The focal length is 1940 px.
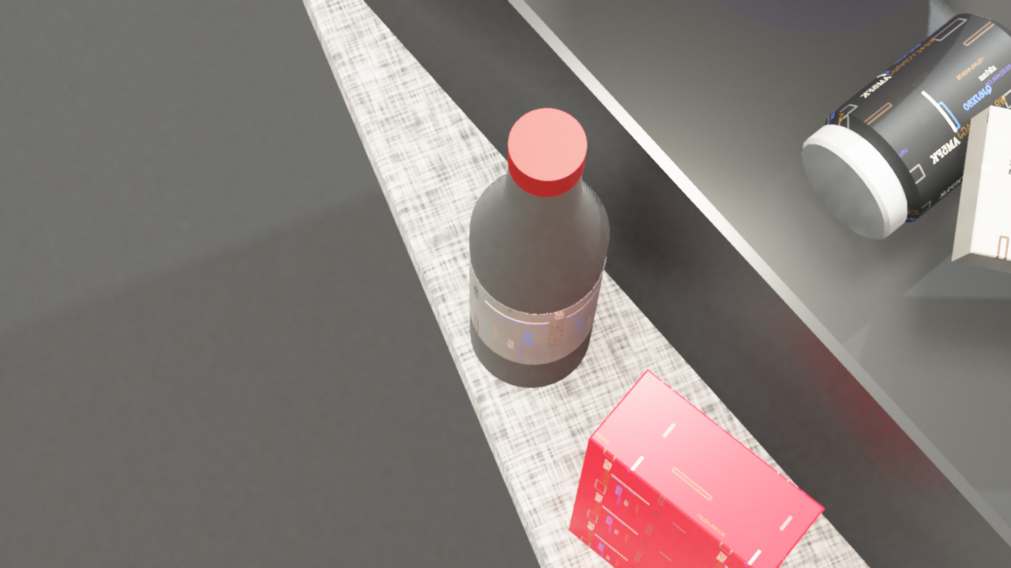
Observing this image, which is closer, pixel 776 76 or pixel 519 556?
pixel 776 76

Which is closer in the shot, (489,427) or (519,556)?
(489,427)

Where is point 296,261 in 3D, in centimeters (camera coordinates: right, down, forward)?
(-18.9, -2.0, 175.1)

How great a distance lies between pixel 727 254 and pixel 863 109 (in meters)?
0.165

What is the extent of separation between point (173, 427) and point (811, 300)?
86.8cm

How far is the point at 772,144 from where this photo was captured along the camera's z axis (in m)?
0.988

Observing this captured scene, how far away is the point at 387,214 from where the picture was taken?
1.767 m

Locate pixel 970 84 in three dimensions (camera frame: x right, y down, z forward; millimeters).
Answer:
(223, -96, 928)

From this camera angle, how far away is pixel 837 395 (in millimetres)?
804

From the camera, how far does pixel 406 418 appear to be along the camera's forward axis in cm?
170.4

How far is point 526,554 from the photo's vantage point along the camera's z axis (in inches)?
65.59

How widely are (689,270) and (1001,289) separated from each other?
0.645 ft

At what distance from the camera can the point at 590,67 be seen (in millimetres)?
1001

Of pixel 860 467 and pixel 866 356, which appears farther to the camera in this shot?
pixel 866 356

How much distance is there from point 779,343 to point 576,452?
0.151m

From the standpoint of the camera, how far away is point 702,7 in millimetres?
1013

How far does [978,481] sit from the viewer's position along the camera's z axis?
932mm
